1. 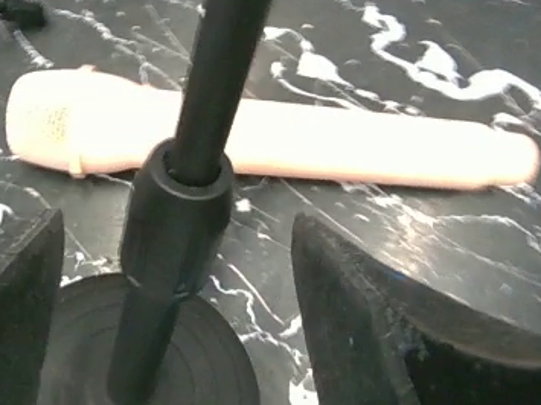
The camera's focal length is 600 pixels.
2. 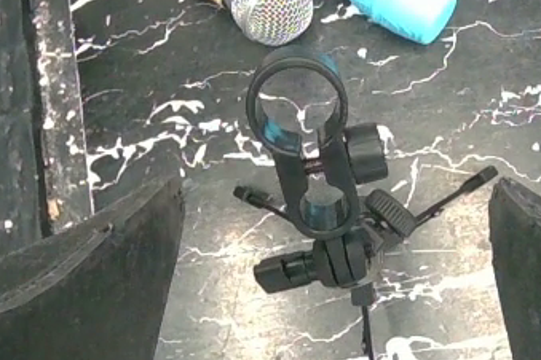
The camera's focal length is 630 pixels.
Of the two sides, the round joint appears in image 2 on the right.
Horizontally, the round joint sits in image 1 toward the left.
